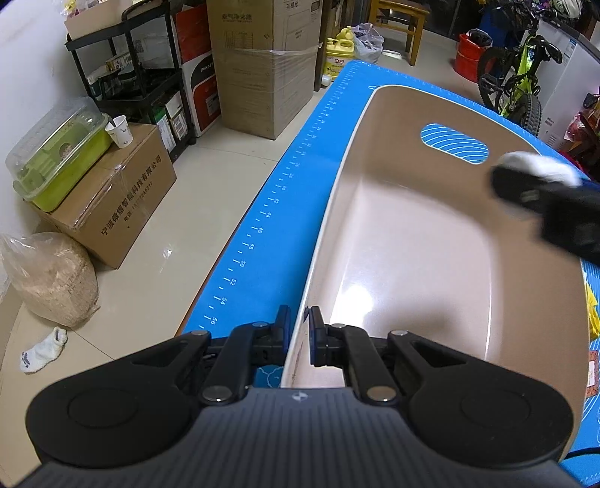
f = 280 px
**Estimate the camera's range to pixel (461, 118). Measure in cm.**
~22.4 cm

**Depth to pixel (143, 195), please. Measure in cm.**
~73.8 cm

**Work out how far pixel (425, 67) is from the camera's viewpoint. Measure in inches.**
~59.5 in

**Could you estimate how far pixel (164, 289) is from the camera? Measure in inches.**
~27.6 in

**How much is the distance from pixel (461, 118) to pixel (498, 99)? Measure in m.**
~0.935 m

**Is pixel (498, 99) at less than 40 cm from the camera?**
No

